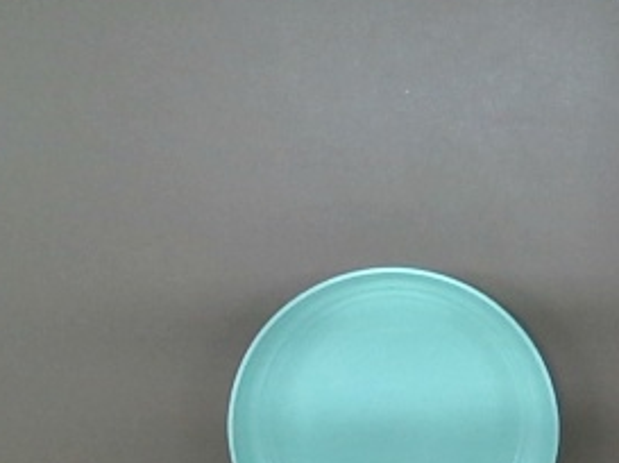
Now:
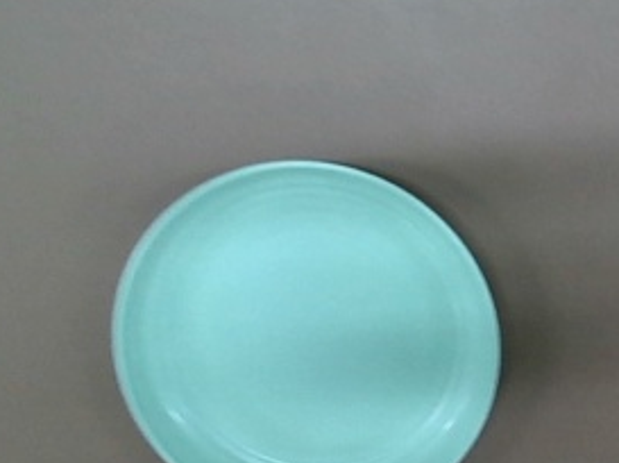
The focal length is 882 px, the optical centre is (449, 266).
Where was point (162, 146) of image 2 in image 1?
[284, 249]
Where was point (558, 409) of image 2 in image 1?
out of view
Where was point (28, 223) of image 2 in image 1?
[163, 306]
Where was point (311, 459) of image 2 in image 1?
out of view
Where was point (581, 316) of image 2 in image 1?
out of view
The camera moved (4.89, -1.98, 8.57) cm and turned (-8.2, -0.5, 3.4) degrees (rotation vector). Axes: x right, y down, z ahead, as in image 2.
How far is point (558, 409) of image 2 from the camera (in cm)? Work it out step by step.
Match in image 1: out of view, so can't triangulate
Depth by eye ≈ 48.6 cm
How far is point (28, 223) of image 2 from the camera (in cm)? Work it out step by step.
Match in image 1: (163, 306)
Lens distortion: small
With the camera's turn undone = (163, 306) rotated by (8.2, 0.5, -3.4) degrees = (170, 196)
Disparity in x = 170 − 28 = 142 px
Pixels from centre = 170 − 449 = -279 px
Depth = (focal length × move right − pixels from centre × move ahead) / disparity = (882 × 4.89 − (-279) × 8.57) / 142 = (4312.98 − (-2391.03)) / 142 = 6704.01 / 142 = 47.2 cm
